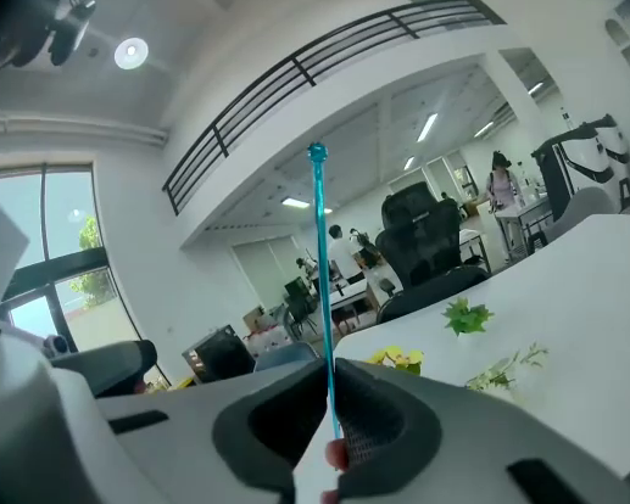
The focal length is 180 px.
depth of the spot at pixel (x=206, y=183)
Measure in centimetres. Roughly 235.4 cm
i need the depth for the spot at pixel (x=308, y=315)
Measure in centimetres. Roughly 404.0 cm
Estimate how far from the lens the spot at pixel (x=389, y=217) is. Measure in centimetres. Roughly 90.0 cm
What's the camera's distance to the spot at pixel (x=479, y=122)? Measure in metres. Roughly 3.153 m
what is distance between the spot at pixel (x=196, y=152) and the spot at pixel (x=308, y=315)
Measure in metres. Roughly 3.801 m
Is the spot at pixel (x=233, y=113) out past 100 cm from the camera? Yes
